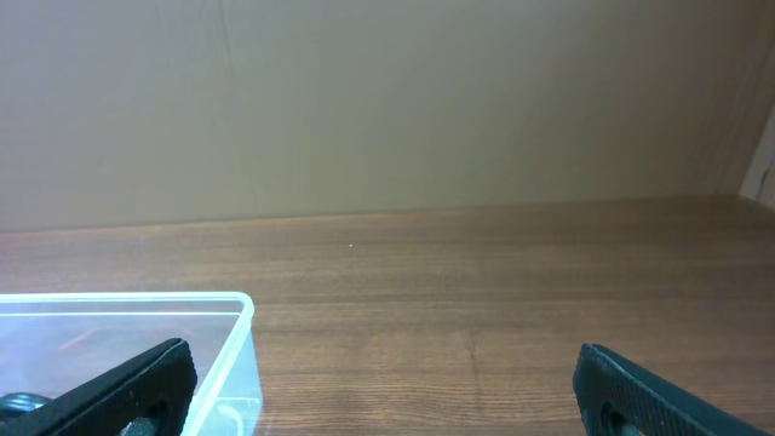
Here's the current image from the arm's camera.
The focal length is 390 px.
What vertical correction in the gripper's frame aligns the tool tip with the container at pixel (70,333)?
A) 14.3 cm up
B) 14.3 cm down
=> B
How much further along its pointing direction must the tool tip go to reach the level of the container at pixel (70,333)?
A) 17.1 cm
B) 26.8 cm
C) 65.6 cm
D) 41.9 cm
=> A
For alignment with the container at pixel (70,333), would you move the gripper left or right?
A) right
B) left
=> B
